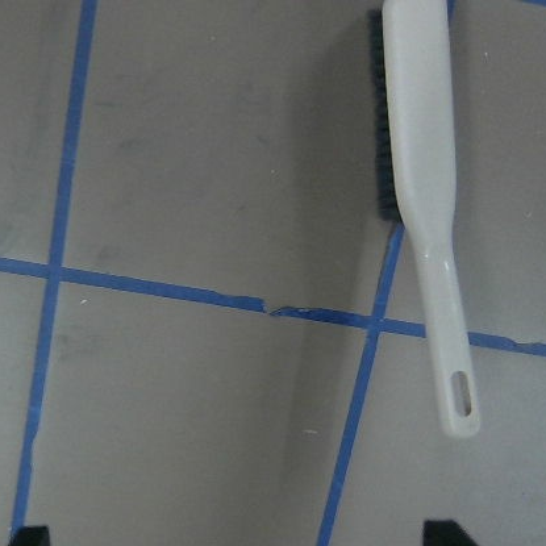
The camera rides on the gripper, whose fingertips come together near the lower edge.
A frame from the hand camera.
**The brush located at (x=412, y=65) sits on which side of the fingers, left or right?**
It's right for the brush located at (x=412, y=65).

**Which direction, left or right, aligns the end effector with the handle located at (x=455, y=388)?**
From what I can see, right.

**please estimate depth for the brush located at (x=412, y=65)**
Looks like 14.5 inches.

